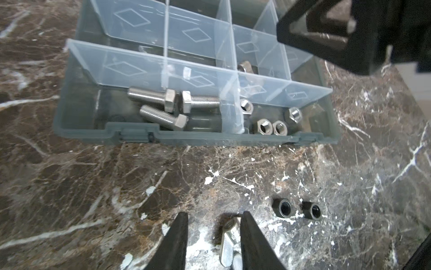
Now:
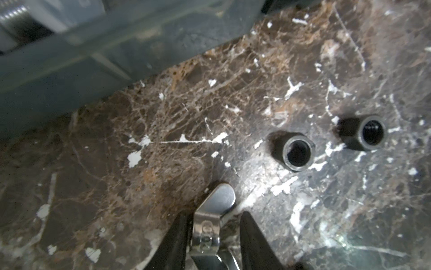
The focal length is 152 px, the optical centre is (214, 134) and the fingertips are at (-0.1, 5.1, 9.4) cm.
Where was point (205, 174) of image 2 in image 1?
[239, 203]
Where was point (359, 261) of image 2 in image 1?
out of view
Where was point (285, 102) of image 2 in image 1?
[281, 182]
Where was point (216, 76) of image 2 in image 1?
[255, 157]
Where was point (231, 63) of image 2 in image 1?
[262, 154]
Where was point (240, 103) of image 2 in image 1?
[262, 174]
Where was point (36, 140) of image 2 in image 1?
[165, 150]
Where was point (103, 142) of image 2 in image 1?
[197, 165]
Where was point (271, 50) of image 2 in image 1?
[278, 156]
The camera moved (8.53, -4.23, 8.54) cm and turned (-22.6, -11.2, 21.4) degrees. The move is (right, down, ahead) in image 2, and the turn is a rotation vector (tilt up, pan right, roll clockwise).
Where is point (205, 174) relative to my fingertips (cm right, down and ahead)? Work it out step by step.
Match in image 1: (239, 203)
Lens distortion: small
Without the rotation = (239, 203) rotated by (22.6, 11.2, -21.4) degrees = (280, 123)
Shift in x = 280 - 205 = 75 px
Pixels from centre = 280 - 214 = 66 px
Depth = (focal length * move right - pixels from centre * move ahead) / shift = (152 * 8.53 - 66 * 8.54) / 75 = (1296.56 - 563.64) / 75 = 732.92 / 75 = 9.8 cm
Right of the camera ≈ -0.6 cm
Down from the camera ≈ 2.4 cm
From the fingertips = (right, down, depth) - fingertips = (-0.6, 2.4, 9.8) - (-0.1, 5.1, 9.4) = (-0.5, -2.7, 0.4) cm
Is that point where the fingertips would close? no
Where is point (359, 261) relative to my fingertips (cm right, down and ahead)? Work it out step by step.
Match in image 1: out of view, so can't triangulate
Estimated depth ≈ 10.9 cm
Right of the camera ≈ 10.5 cm
Down from the camera ≈ 8.5 cm
From the fingertips = (right, down, depth) - fingertips = (10.5, 8.5, 10.9) - (-0.1, 5.1, 9.4) = (10.6, 3.4, 1.5) cm
Is that point where the fingertips would close? no
